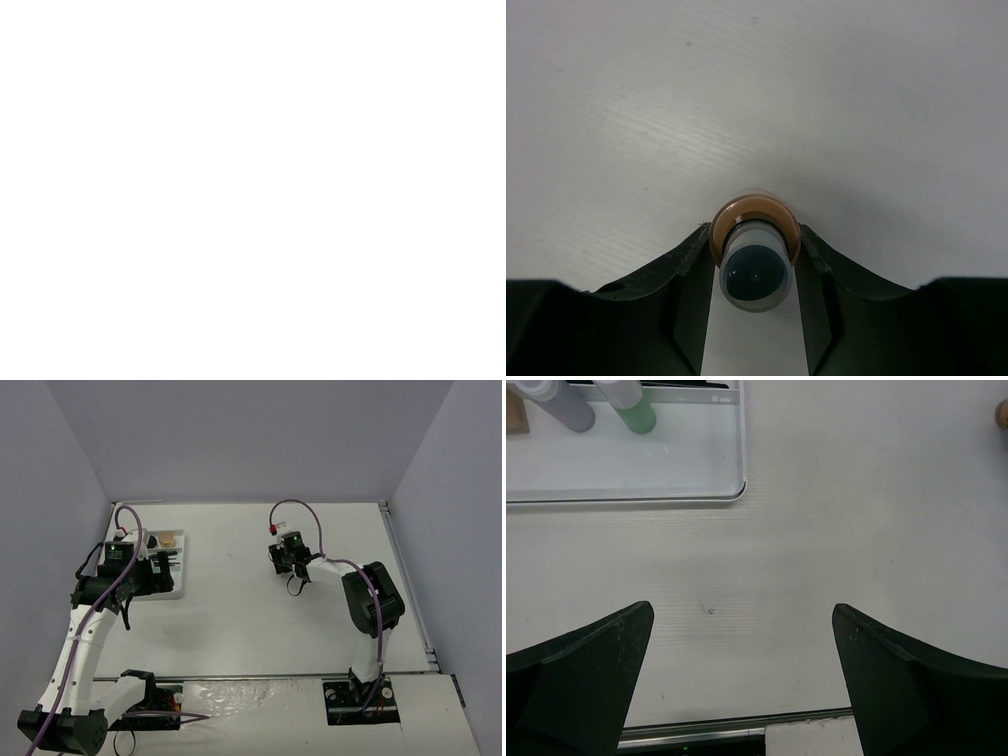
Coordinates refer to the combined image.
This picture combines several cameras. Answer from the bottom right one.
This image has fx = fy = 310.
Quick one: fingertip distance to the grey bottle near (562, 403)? 242 millimeters.
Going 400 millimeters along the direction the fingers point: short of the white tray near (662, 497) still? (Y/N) N.
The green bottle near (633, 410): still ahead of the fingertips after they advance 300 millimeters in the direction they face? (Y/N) N.
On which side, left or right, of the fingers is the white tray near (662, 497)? Left.
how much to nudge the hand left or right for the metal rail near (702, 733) Left 58 millimeters.
